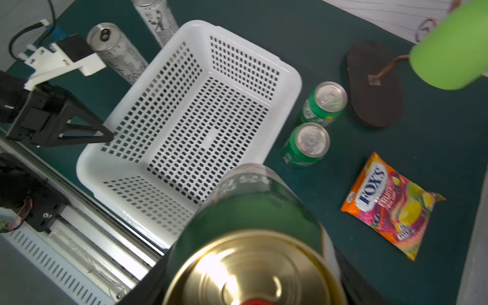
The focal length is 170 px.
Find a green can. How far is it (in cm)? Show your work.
Pixel: (307, 144)
Opposite edges: (290, 136), (323, 156)
Apparent size = √((323 − 290)² + (156 − 136)²) = 39 px
Real size ≈ 6.2 cm
Distance from the camera = focal length × real size / apparent size = 170 × 6.2 / 39 = 27.0 cm
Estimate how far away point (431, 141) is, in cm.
40.4
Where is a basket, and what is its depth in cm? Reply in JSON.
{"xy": [197, 120], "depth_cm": 41.0}
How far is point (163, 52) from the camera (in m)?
0.317
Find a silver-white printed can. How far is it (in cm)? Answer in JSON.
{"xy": [107, 40], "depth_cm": 26.8}
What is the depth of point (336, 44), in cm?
46.7
